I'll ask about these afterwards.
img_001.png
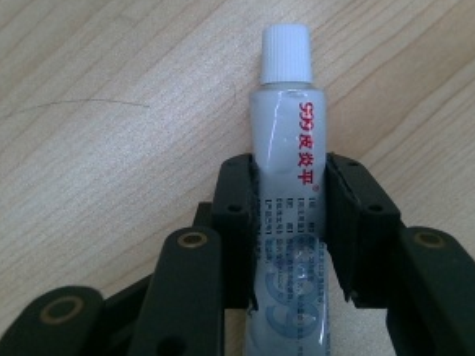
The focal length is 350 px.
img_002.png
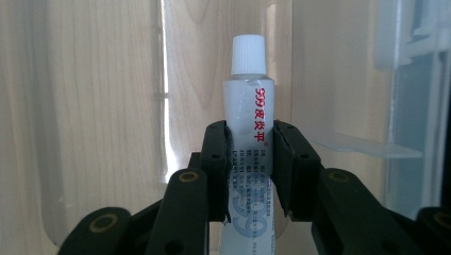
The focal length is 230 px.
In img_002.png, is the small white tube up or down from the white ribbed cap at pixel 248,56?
down
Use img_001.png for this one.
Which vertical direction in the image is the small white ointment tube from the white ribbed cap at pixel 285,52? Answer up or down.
down
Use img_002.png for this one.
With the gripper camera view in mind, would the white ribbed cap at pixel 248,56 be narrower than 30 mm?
yes
